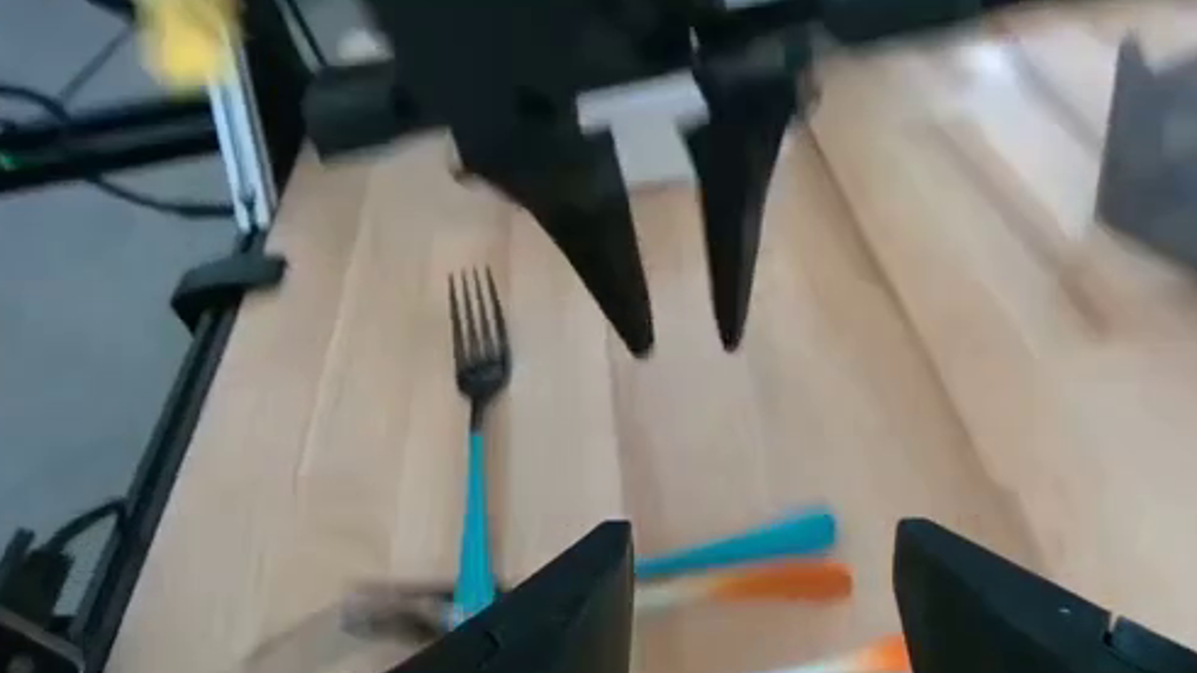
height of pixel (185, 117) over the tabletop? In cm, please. Its height is 2 cm.
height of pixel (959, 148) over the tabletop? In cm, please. It's 0 cm up.
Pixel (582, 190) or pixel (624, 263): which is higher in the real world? It's pixel (582, 190).
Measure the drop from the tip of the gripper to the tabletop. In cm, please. I'd estimate 15 cm.
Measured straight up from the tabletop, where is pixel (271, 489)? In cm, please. It's 0 cm up.
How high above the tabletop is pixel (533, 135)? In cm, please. Its height is 14 cm.
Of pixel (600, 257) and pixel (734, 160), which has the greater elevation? It's pixel (734, 160).
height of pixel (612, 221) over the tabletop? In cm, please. Its height is 11 cm.
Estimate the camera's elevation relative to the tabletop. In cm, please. It's 24 cm up.
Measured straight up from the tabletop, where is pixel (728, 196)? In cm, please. Its height is 12 cm.
